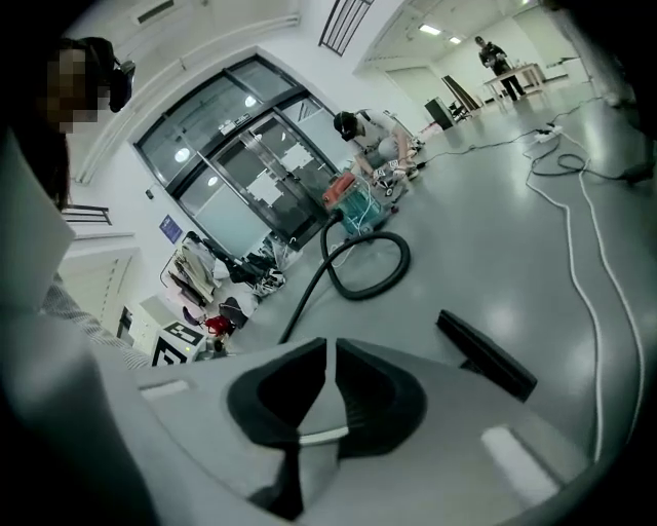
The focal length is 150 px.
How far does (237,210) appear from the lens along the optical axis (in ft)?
8.304

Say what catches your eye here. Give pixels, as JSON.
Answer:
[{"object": "nozzle", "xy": [488, 354]}]

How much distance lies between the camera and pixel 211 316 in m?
2.082

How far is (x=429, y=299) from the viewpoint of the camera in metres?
0.421

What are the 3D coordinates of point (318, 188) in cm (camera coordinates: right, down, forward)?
(-22.0, -150.8, 285.0)

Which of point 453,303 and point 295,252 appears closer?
point 453,303

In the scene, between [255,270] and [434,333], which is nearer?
[434,333]

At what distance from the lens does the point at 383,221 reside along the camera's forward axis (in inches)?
42.32

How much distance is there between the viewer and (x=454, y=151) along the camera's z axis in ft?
3.559

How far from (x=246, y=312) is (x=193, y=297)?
89.8cm

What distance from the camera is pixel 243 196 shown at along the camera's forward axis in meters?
2.481

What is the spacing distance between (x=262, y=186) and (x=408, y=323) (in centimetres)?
306.5

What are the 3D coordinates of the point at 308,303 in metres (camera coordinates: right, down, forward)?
(-0.139, 0.243, 0.984)

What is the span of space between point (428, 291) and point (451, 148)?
183.9cm

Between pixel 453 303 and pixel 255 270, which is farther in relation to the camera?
pixel 255 270

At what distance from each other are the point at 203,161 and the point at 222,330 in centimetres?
301.9

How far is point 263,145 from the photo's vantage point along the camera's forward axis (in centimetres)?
239.9

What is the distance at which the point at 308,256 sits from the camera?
201.9 centimetres
